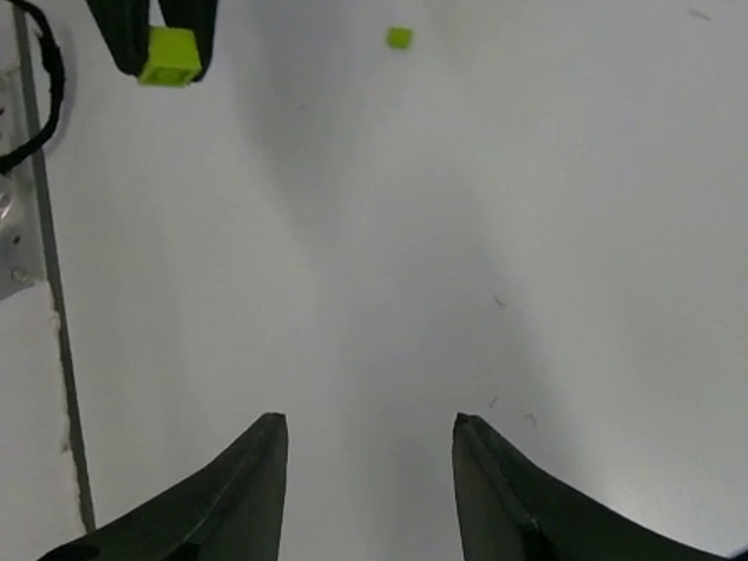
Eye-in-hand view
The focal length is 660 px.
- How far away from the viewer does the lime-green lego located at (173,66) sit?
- 20.6 centimeters, roughly.
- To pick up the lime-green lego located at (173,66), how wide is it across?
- Roughly 1.5 centimeters.
